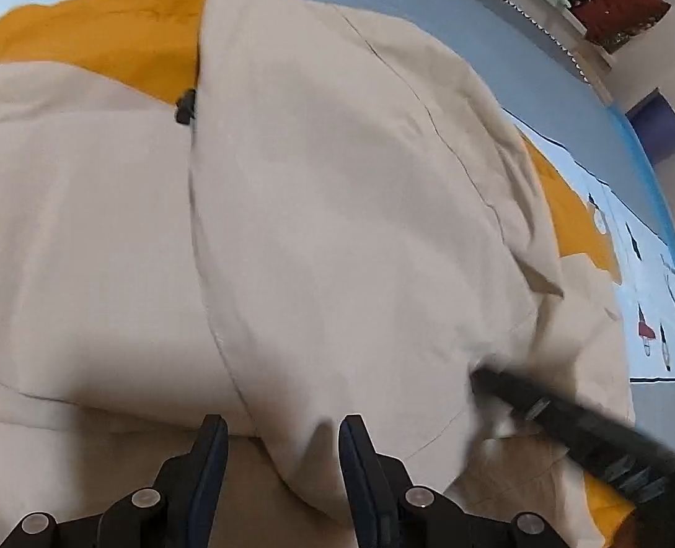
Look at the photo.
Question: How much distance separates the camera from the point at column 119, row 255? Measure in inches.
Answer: 5.3

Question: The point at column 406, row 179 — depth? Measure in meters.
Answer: 0.198

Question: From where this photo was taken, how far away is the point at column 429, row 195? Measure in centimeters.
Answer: 19.9

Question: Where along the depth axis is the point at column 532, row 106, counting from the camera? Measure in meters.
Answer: 0.473

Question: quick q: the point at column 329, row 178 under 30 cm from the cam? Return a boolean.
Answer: true

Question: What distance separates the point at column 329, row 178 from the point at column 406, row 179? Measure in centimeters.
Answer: 4.3

